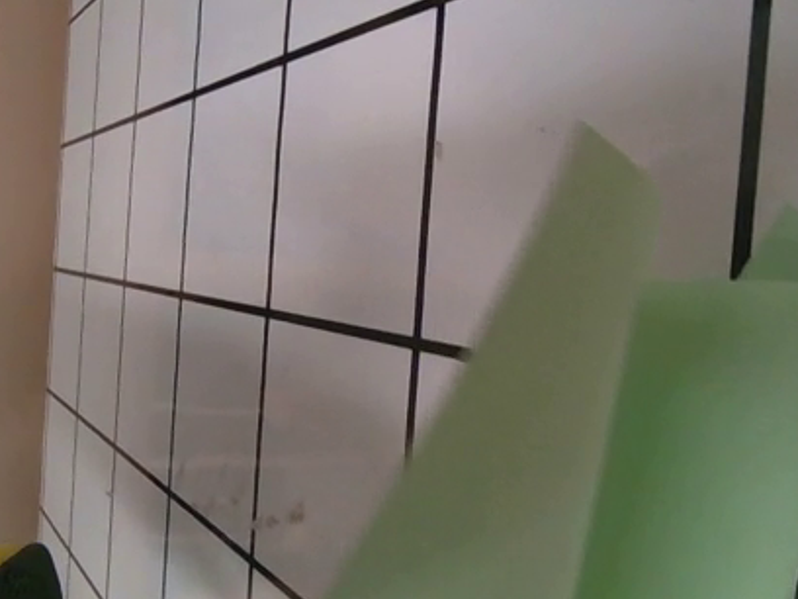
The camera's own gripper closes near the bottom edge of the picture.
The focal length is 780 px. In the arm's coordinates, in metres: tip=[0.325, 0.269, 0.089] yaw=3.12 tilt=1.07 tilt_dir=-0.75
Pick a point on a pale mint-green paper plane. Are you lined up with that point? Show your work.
Pale mint-green paper plane: pixel (722, 415)
Going straight down, the gripper lands at: (772, 525)
Offset right in the picture ≈ -0.007 m
Offset up in the picture ≈ 0.019 m
Picture right, in the arm's axes = (cos(yaw), sin(yaw)) = (cos(3.12), sin(3.12)) = (-1.000, 0.022)
Picture up, in the arm's axes = (-sin(yaw), cos(yaw)) = (-0.022, -1.000)
Move = offset right × picture right + offset up × picture up = -0.007 × (-1.000, 0.022) + 0.019 × (-0.022, -1.000) = (0.007, -0.019) m
Goal = tip + move = (0.325, 0.269) + (0.007, -0.019) = (0.332, 0.250) m
Distance to move = √(0.007² + (-0.019)²) = 0.02025 m
Lined up (within 0.02 m)? 0.02025 ≥ 0.02, so no
